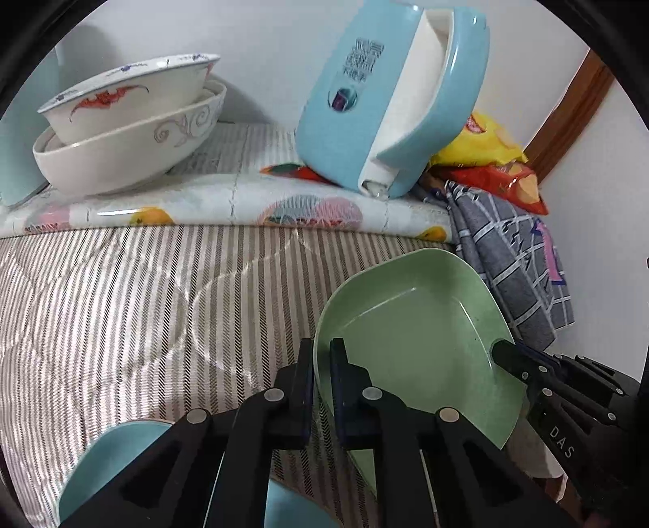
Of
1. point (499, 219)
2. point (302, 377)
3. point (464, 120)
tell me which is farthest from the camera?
point (499, 219)

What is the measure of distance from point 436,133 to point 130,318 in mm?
223

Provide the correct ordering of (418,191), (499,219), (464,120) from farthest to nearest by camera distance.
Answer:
(418,191) → (499,219) → (464,120)

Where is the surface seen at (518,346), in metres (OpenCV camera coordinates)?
(0.136, 0.044, 0.127)

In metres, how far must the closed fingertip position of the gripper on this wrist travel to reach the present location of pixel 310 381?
0.045

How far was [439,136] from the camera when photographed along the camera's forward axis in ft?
0.408

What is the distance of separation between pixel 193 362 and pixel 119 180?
13.7 centimetres

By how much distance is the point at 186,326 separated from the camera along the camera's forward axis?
0.135 m

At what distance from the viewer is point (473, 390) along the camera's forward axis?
0.142m

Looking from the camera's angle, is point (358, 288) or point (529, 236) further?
point (529, 236)

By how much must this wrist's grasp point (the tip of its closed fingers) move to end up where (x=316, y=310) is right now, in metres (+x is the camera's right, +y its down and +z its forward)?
(-0.003, -0.016, 0.036)

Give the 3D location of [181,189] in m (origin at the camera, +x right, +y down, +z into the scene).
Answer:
(-0.102, -0.068, 0.154)

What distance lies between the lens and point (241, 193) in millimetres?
163

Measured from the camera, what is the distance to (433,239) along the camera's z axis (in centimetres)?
22.7

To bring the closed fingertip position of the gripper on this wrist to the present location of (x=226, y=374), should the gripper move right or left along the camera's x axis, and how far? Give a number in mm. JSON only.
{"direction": "left", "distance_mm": 54}

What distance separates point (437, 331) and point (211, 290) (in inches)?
6.06

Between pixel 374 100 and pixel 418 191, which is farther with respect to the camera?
pixel 418 191

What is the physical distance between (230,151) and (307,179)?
0.091 metres

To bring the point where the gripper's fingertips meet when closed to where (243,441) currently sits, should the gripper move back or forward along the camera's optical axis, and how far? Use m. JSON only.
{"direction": "back", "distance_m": 0.076}

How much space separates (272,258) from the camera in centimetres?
17.5

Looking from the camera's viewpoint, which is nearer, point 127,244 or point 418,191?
point 127,244

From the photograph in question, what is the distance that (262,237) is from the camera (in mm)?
182

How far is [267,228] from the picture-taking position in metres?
0.186

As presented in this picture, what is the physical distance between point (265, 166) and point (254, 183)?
0.064 metres

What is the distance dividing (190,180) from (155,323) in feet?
0.379

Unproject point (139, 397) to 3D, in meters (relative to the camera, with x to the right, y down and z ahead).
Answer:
(-0.104, 0.066, 0.104)

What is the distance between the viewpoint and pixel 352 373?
9.0 cm
